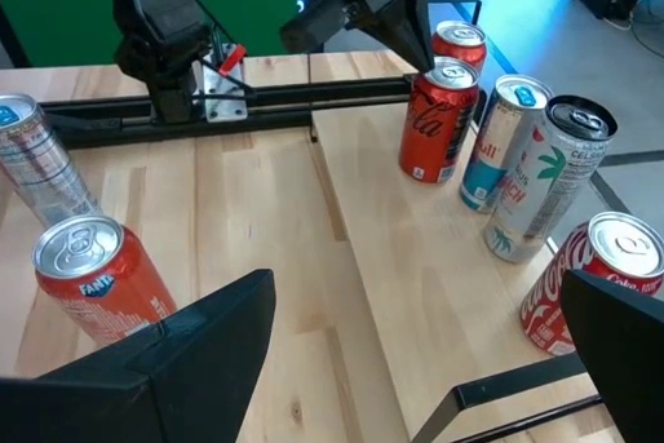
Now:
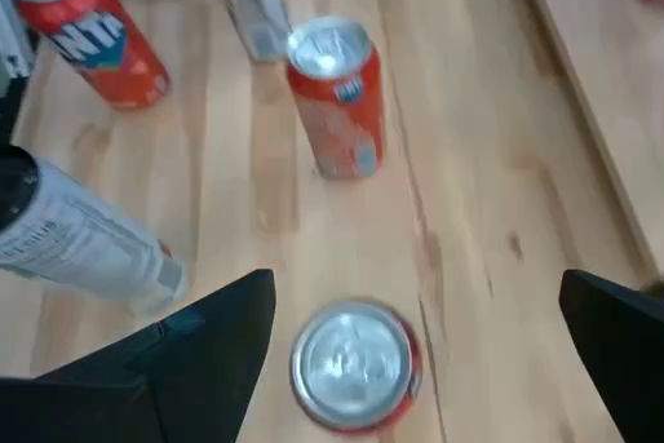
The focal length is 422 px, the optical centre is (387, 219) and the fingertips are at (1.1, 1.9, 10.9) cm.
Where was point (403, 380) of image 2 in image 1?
out of view
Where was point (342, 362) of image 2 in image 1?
out of view
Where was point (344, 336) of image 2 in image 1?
out of view
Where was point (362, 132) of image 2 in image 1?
[125, 317]
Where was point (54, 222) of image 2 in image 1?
out of view
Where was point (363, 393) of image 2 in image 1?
out of view
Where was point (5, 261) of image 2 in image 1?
out of view
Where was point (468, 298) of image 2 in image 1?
out of view
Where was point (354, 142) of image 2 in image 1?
[119, 326]
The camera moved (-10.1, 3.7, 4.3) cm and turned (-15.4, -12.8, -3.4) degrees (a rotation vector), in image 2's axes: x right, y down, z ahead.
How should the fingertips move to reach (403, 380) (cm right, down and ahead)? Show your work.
In image 1: out of view, so can't triangulate
Estimated depth ≈ 18.7 cm
Right of the camera = (x − centre x) × depth ÷ focal length = (403 − 387) × 18.7 ÷ 422 = 0.7 cm
Down from the camera = (y − centre y) × depth ÷ focal length = (380 − 219) × 18.7 ÷ 422 = 7.1 cm
Offset = (right, down, depth) − fingertips = (0.7, 7.1, 18.7) − (1.1, 1.9, 10.9) = (-0.4, 5.2, 7.8) cm
Would the fingertips close on that exact spot? no
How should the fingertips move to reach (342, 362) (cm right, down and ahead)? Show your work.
In image 1: out of view, so can't triangulate
Estimated depth ≈ 19.0 cm
Right of the camera = (x − centre x) × depth ÷ focal length = (342 − 387) × 19.0 ÷ 422 = -2.0 cm
Down from the camera = (y − centre y) × depth ÷ focal length = (362 − 219) × 19.0 ÷ 422 = 6.4 cm
Offset = (right, down, depth) − fingertips = (-2.0, 6.4, 19.0) − (1.1, 1.9, 10.9) = (-3.1, 4.5, 8.1) cm
Would the fingertips close on that exact spot? no
